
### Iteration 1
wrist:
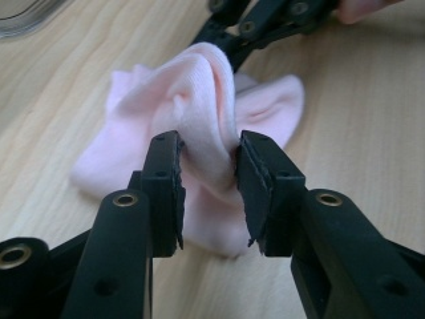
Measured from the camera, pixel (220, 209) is 11 centimeters away.
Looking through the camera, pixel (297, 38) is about 21 centimeters away.
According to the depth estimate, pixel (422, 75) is 21 centimeters from the camera.
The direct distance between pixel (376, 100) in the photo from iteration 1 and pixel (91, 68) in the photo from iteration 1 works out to 18 centimeters.

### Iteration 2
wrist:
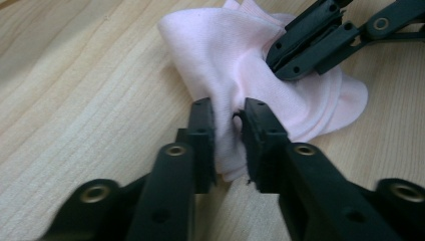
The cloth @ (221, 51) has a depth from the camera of 11 centimeters.
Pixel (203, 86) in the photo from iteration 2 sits 10 centimeters from the camera.

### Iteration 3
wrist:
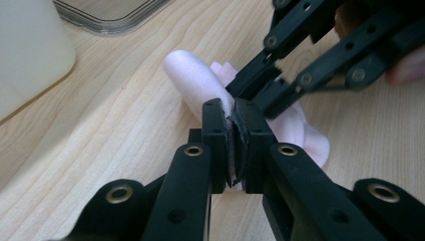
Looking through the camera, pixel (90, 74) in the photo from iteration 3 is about 17 centimeters away.

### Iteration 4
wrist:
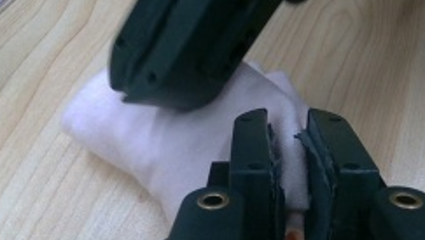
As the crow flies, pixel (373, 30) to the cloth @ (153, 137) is 11 centimeters.
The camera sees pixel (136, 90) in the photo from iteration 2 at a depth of 12 centimeters.
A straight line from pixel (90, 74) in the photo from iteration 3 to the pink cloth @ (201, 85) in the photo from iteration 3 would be 11 centimeters long.
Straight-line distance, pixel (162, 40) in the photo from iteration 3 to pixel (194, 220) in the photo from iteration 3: 19 centimeters.
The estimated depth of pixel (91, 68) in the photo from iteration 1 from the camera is 18 centimeters.
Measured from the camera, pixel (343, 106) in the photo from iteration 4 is 14 centimeters away.
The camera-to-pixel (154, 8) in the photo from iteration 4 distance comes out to 9 centimeters.
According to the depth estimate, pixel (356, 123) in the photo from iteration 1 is 18 centimeters from the camera.
